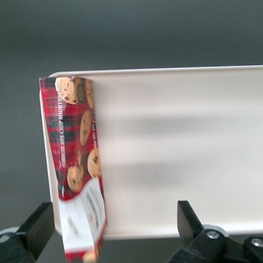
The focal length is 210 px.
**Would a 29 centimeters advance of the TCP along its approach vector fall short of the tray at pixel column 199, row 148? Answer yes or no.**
No

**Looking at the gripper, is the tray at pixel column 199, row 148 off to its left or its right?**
right

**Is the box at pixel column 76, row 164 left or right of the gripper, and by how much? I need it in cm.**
left by 5.3

